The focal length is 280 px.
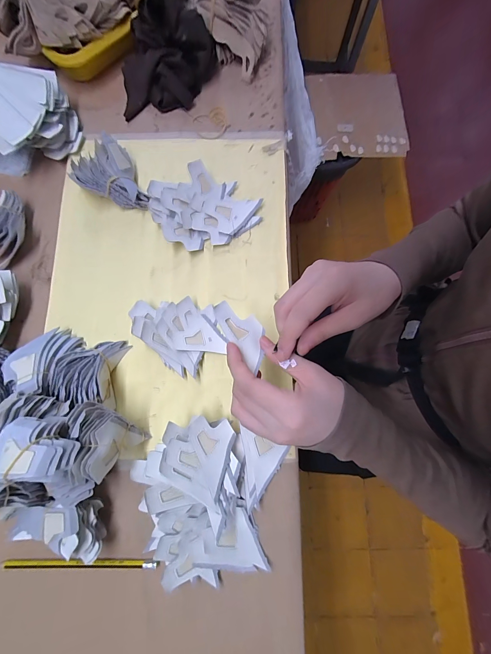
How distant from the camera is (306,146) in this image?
2.259 feet

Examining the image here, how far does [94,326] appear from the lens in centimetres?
35.9

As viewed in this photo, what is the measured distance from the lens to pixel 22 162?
1.324 ft

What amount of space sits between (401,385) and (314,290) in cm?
25.2

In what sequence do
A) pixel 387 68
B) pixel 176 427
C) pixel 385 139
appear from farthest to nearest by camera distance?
pixel 387 68, pixel 385 139, pixel 176 427

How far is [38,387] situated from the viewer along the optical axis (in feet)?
0.96

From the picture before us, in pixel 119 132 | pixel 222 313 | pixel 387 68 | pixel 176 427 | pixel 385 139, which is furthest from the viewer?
pixel 387 68

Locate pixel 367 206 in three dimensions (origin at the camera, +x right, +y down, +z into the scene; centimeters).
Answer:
(51.3, -50.6, 121.6)

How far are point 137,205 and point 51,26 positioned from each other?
258mm

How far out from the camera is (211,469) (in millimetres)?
287

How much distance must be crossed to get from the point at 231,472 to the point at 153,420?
112 millimetres

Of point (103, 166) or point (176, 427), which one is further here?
point (103, 166)

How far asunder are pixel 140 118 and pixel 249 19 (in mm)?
205

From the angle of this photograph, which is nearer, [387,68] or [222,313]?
[222,313]

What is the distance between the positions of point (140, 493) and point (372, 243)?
4.203ft

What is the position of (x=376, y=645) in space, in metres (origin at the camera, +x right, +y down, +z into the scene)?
(0.411, 1.005, 0.858)

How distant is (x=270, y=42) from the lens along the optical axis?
0.46 m

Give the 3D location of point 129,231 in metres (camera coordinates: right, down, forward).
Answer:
(-0.162, -0.131, 0.393)

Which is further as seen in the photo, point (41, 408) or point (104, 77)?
point (104, 77)

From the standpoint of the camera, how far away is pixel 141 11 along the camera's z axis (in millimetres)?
401

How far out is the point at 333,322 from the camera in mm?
245

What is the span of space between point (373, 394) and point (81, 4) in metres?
0.66

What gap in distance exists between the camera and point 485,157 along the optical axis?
4.997ft
